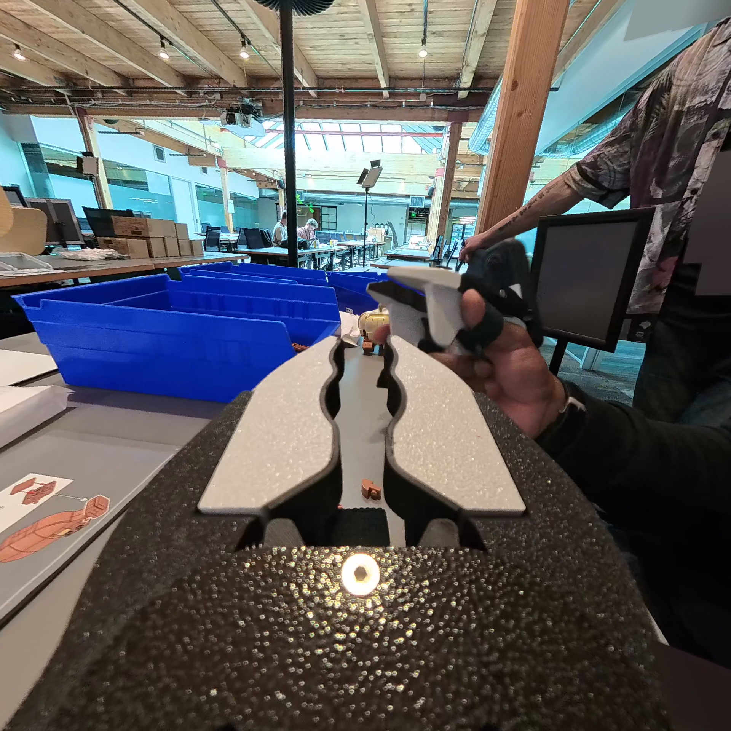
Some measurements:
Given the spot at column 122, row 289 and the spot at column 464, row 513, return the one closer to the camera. The spot at column 464, row 513
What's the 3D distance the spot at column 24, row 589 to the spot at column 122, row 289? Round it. About 37 centimetres
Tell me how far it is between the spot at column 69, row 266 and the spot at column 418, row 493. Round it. About 230 centimetres
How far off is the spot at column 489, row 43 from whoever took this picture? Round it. About 397 centimetres
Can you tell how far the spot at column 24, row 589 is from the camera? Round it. About 16 centimetres
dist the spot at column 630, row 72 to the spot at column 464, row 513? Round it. About 430 centimetres
